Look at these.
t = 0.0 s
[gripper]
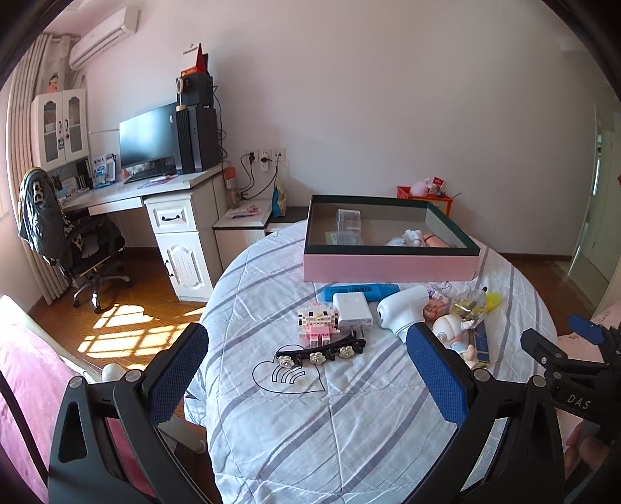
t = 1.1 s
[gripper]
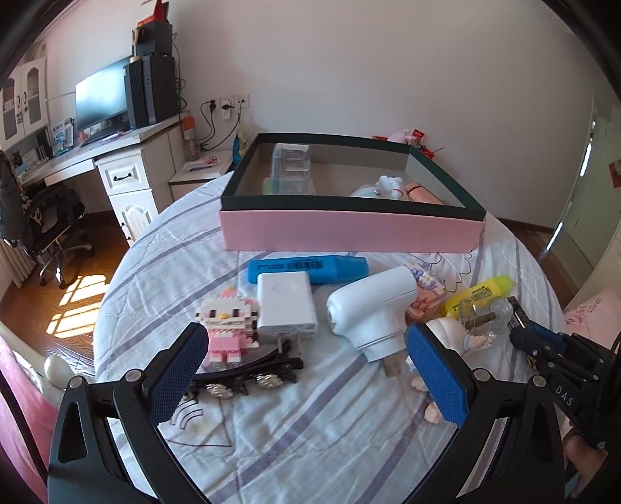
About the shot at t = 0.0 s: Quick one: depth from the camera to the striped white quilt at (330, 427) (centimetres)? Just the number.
16.2
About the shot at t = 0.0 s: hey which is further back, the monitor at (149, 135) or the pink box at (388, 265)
monitor
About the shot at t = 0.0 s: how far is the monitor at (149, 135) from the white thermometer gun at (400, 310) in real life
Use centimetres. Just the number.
171.3
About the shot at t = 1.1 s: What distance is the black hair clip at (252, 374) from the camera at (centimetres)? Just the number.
13.3
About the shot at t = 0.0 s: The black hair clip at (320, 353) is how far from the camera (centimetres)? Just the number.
21.9
